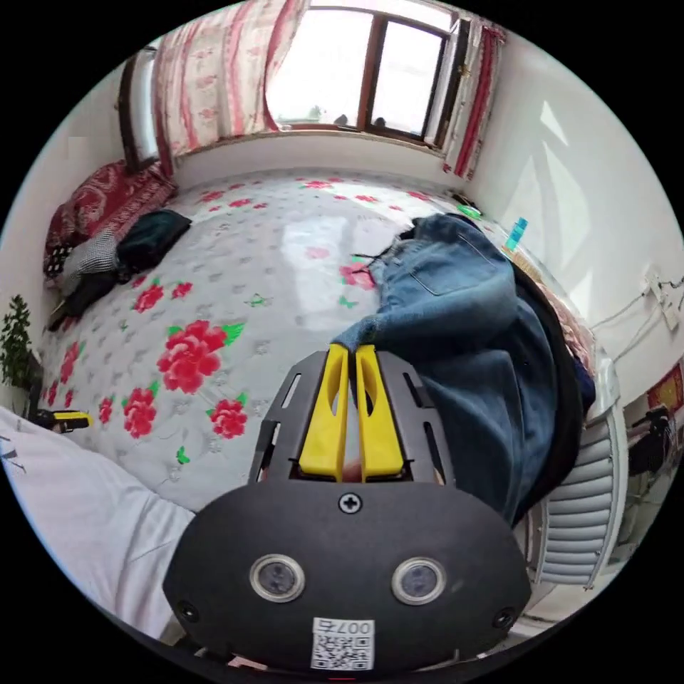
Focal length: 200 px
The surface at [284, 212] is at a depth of 113.3 cm.
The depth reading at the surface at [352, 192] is 147.6 cm.
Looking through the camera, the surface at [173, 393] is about 48.4 cm away.
